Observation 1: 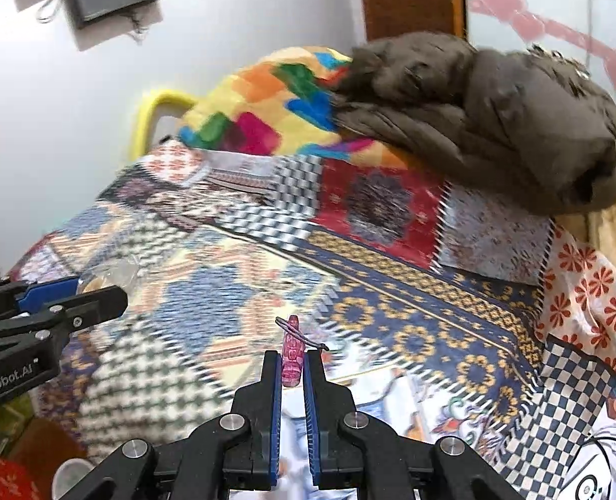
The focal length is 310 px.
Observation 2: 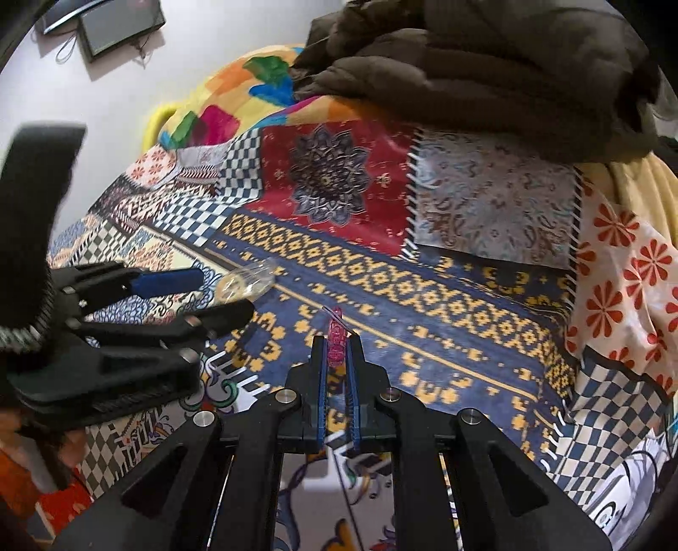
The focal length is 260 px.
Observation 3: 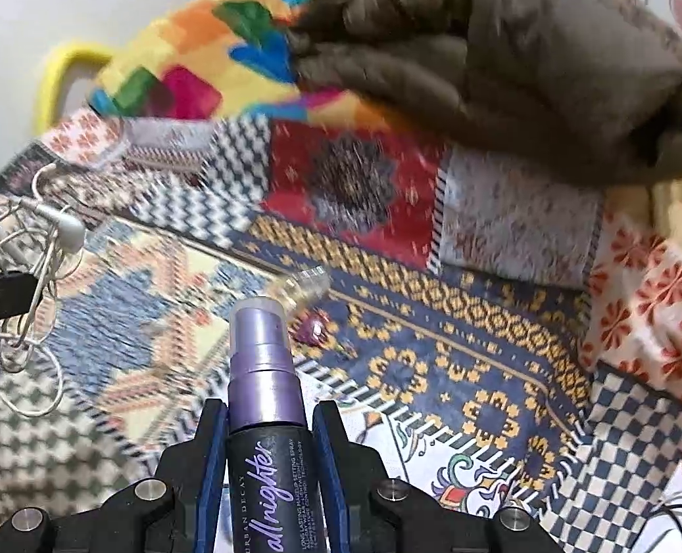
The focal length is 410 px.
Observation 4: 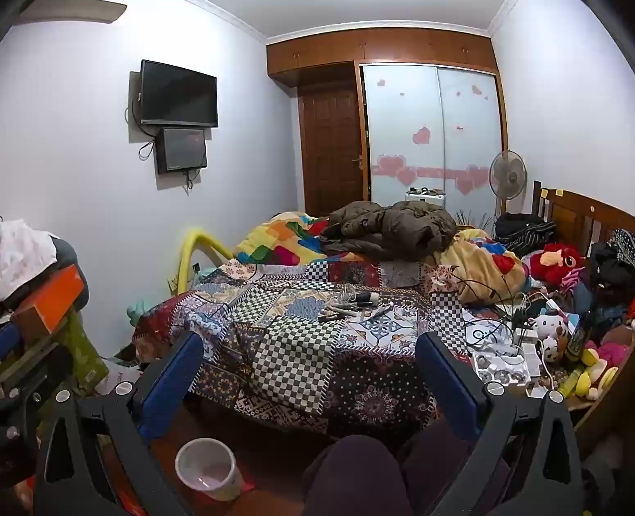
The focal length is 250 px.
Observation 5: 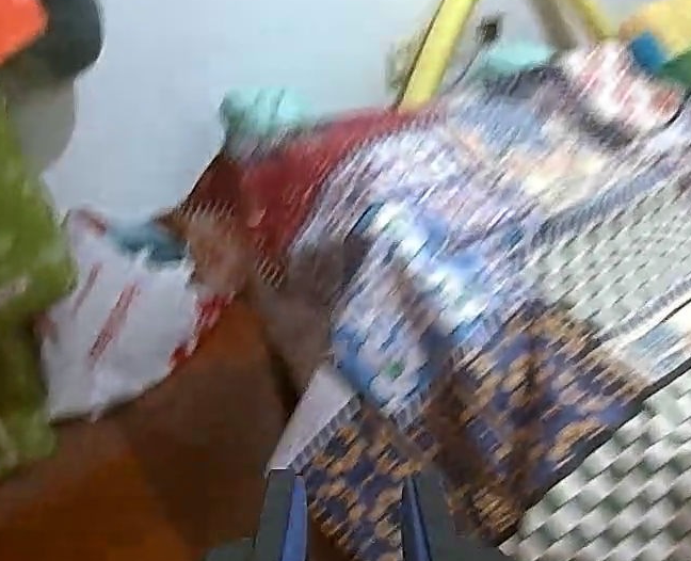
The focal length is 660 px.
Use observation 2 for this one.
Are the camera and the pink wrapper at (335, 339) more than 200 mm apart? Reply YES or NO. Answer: NO
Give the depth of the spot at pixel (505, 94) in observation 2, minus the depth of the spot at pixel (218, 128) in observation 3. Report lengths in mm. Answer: -383 mm
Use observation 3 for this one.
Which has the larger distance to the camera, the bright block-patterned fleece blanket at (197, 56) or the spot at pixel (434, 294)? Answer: the bright block-patterned fleece blanket at (197, 56)
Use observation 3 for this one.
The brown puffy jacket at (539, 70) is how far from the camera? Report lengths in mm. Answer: 235 mm
